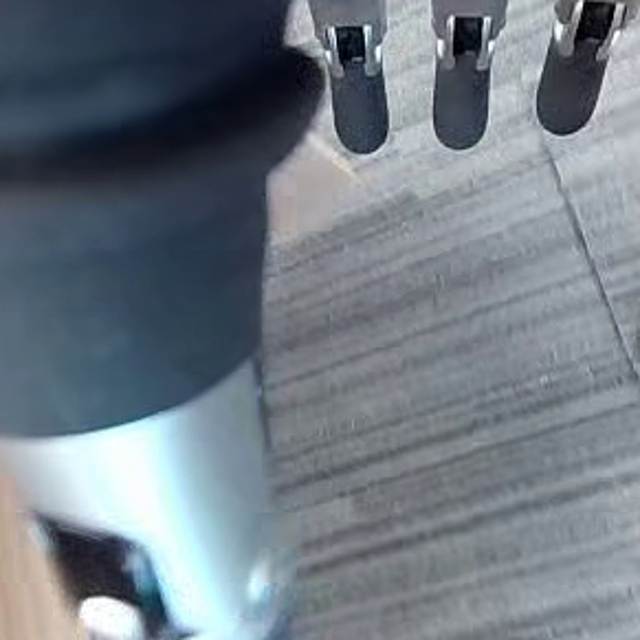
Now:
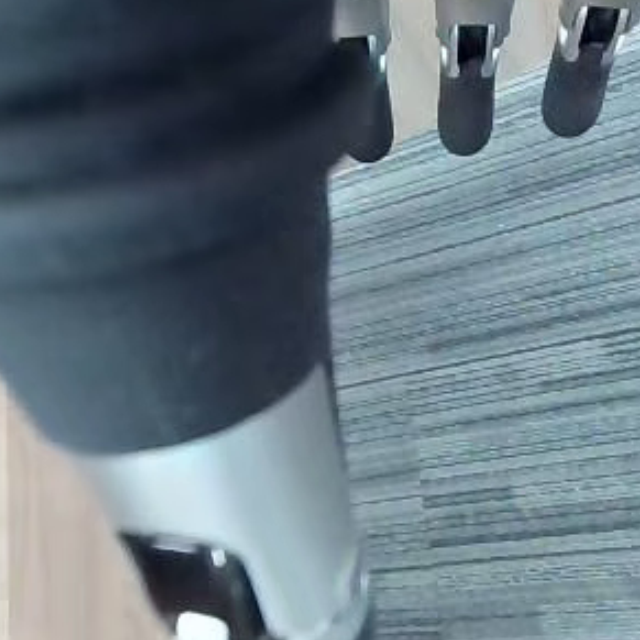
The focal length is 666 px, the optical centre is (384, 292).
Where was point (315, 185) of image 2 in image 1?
on the gripper
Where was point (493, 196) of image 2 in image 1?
hidden
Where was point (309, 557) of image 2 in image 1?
on the gripper
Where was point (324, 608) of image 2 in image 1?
on the gripper
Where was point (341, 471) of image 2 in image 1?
on the gripper
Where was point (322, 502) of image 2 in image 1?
on the gripper
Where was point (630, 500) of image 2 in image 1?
out of view
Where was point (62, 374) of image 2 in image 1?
on the gripper
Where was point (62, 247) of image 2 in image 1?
on the gripper
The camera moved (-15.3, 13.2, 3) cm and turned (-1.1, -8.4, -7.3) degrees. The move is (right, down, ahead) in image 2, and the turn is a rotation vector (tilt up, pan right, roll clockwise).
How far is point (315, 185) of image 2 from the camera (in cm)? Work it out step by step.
Match in image 1: it moves with the camera, so can't triangulate
Estimated depth ≈ 6.2 cm
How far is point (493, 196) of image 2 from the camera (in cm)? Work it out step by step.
Match in image 1: hidden, so can't triangulate
Estimated depth ≈ 64.0 cm
